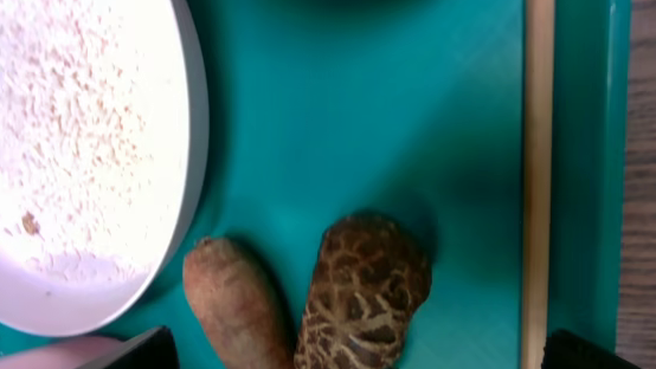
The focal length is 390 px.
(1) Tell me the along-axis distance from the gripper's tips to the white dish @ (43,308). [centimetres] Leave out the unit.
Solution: 6
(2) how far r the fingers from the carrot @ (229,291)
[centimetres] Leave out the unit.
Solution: 5
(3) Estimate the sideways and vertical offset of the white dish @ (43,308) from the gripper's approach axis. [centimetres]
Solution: left 14 / down 4
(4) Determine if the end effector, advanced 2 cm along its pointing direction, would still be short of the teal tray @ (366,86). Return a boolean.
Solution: true
